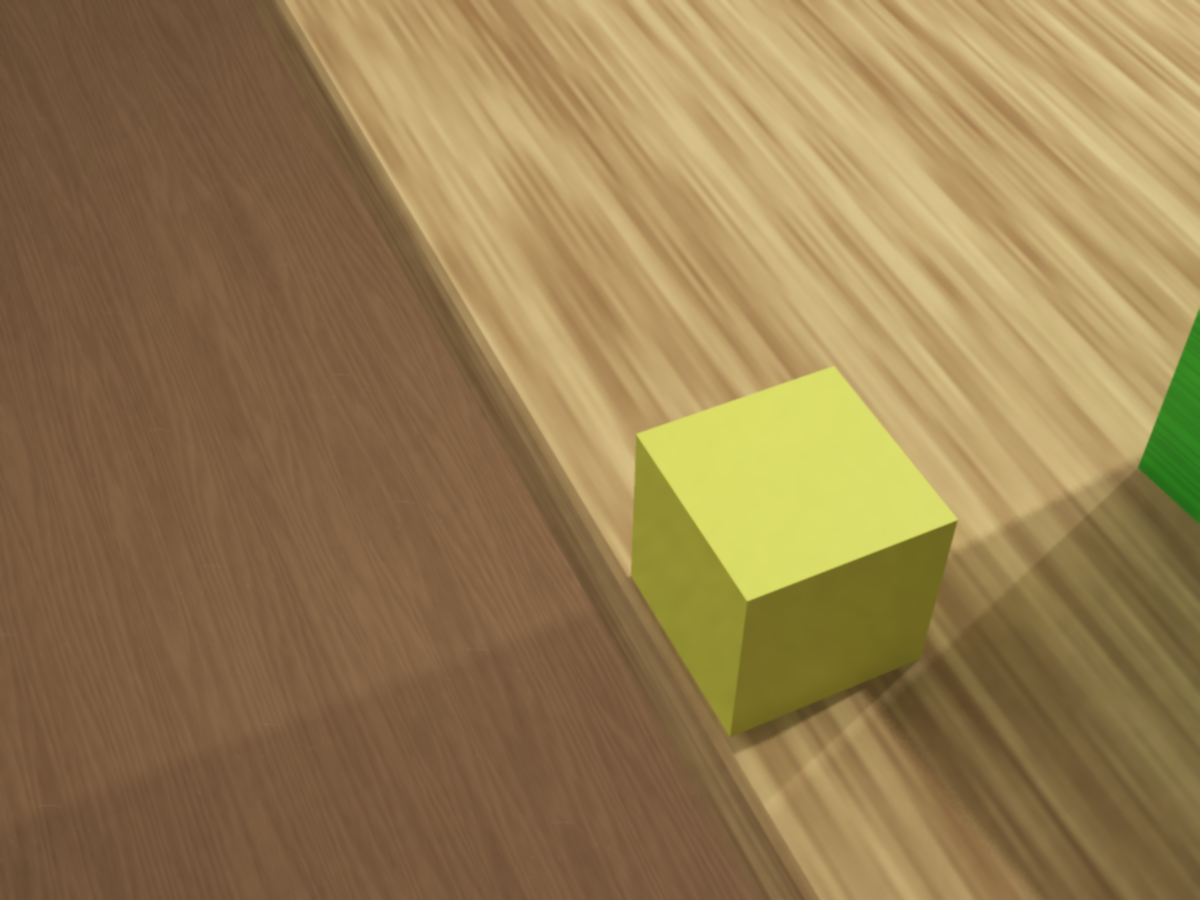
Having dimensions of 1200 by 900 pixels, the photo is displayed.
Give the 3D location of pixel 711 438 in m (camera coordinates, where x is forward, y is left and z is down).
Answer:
(0.334, -0.023, -0.002)

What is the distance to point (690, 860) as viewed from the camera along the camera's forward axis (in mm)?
1288

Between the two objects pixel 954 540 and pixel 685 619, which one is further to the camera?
pixel 954 540

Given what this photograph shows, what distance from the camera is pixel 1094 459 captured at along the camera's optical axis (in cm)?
39.6

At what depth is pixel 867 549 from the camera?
315mm

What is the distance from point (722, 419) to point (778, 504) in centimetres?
2.5

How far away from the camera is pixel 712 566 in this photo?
0.318 m

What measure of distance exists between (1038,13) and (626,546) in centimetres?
26.4

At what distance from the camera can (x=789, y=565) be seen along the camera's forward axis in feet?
1.024

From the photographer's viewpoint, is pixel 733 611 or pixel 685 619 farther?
pixel 685 619

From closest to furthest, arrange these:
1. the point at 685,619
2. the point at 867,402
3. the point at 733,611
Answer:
1. the point at 733,611
2. the point at 685,619
3. the point at 867,402

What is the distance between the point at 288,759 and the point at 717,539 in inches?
43.15

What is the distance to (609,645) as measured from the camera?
1.428 m

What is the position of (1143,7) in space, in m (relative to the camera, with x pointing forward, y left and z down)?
(0.532, -0.179, -0.146)

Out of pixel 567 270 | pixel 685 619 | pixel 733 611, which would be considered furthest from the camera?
pixel 567 270

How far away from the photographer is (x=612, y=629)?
389 mm

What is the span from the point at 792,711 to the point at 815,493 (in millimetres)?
52

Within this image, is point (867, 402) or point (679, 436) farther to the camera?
point (867, 402)

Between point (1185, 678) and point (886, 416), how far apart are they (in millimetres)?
97

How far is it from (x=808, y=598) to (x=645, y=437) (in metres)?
0.048

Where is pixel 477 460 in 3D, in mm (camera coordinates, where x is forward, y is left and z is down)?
(1575, 120, 10)

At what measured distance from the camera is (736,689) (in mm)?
328

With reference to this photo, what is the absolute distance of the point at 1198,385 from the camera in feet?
1.196
